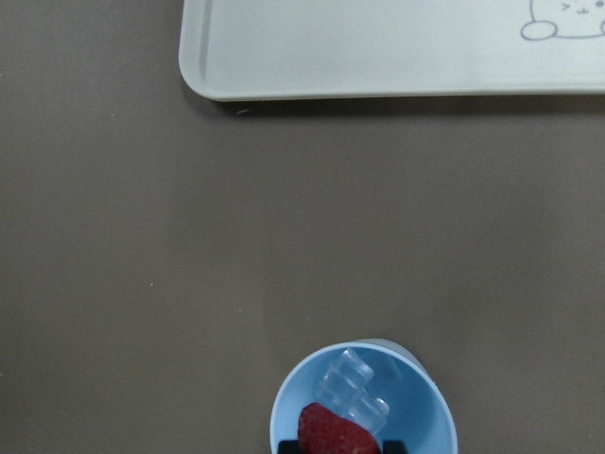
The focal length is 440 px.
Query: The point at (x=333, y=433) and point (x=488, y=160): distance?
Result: Straight line: 18.5 cm.
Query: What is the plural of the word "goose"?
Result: Geese
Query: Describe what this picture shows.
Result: A dark red object is held over a light blue cup with clear pieces inside, on a grey-brown surface with a pale tray at the top.
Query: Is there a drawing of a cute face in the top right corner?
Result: Yes, there is.
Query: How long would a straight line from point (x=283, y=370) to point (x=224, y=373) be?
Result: Around 4.0 cm.
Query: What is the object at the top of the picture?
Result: A pale tray
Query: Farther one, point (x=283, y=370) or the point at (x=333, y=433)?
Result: point (x=283, y=370)
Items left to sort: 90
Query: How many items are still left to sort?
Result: There are 90 items left to sort.
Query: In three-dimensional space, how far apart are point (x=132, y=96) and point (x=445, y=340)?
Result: I'd say 27.1 cm.
